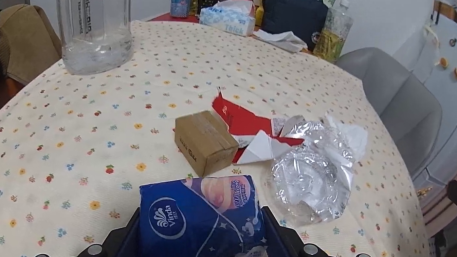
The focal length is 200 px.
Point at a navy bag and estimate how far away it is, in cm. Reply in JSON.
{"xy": [294, 19], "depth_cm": 47.9}
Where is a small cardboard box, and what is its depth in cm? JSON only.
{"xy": [205, 142], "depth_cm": 14.5}
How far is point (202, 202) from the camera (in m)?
0.10
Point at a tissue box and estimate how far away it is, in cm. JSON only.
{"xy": [228, 19], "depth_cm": 42.6}
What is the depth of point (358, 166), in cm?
19.7
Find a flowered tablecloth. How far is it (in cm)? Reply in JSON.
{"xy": [70, 152], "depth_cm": 15.4}
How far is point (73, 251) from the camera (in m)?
0.10
